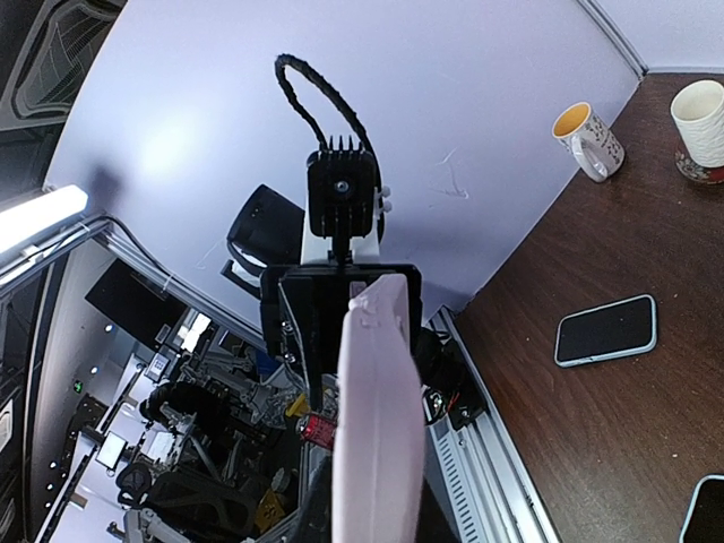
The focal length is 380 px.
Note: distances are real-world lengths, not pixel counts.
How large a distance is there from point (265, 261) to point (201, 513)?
1.901m

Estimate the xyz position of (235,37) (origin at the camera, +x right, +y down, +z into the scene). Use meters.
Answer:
(-0.242, -0.422, 0.589)

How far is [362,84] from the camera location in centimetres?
64.5

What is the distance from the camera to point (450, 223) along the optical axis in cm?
75.9

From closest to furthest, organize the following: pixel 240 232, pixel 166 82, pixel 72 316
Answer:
pixel 240 232, pixel 166 82, pixel 72 316

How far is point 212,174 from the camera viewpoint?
0.685 m

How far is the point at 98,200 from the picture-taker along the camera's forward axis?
676 mm

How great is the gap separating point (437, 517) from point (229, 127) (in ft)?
2.365

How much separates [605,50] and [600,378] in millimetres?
690

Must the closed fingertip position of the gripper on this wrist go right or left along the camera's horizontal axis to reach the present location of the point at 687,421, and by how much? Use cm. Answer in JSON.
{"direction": "right", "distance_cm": 32.5}

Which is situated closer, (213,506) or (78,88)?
(213,506)

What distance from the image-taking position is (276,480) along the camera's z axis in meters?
1.614

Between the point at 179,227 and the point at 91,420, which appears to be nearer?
the point at 179,227

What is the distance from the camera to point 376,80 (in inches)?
25.37

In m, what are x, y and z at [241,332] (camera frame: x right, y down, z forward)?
(-0.275, 0.138, 0.800)

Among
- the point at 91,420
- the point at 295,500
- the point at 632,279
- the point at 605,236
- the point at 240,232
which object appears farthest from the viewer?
the point at 91,420

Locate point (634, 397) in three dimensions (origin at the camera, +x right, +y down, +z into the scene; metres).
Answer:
(0.305, 0.148, 0.350)

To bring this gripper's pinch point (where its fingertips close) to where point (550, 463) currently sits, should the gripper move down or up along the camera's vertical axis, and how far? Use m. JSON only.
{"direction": "down", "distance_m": 0.186}

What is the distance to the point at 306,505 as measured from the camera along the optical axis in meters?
0.067

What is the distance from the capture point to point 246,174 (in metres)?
0.691

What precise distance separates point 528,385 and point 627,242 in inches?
10.13

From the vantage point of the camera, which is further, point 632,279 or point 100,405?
point 100,405

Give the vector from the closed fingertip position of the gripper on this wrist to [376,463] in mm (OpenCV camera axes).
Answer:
(0, -24, -37)

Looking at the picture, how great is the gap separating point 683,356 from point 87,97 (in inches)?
41.93

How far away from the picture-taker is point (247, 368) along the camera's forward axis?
136.4cm

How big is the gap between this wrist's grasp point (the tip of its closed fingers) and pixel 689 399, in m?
0.395

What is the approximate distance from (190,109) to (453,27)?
1.696ft
